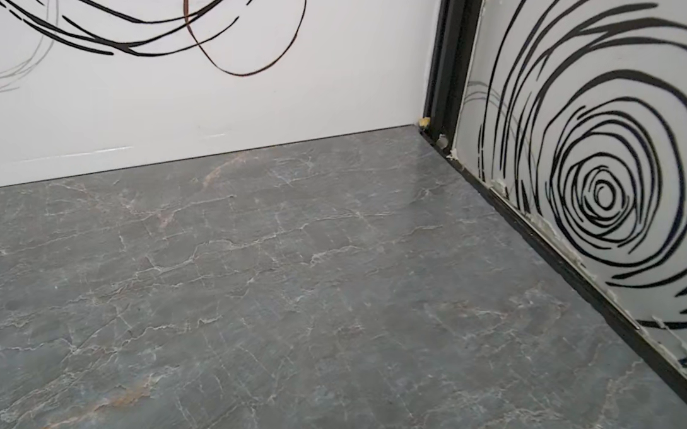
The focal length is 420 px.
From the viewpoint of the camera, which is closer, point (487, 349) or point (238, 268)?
point (487, 349)

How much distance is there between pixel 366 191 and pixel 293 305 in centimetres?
14.7

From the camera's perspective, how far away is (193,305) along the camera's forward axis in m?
0.27

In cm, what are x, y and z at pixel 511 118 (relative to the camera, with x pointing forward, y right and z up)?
(44.8, 15.3, 8.4)

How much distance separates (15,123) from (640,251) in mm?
567

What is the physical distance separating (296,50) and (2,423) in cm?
40.0

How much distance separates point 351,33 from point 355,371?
346 mm

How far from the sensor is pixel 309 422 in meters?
0.21

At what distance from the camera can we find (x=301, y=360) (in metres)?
0.24

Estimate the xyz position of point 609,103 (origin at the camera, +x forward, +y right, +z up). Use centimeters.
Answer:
(34.7, 18.1, 7.1)

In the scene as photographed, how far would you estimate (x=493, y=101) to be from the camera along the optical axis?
472mm

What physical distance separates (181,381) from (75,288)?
122 millimetres

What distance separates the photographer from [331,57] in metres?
0.47

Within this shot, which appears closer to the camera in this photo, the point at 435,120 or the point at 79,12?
the point at 79,12

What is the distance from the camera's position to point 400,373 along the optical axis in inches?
9.55

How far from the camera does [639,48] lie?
0.32 meters

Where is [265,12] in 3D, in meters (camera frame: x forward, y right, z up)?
(0.434, -0.082, 0.190)

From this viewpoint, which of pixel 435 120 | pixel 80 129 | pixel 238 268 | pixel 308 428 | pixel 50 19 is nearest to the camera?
pixel 308 428

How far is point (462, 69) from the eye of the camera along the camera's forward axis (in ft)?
1.63

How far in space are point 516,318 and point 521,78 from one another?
0.23m

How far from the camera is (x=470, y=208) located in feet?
1.22

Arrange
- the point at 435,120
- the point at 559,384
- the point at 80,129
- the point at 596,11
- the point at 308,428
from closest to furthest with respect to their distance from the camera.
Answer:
the point at 308,428
the point at 559,384
the point at 596,11
the point at 80,129
the point at 435,120

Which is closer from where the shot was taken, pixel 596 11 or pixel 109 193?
pixel 596 11
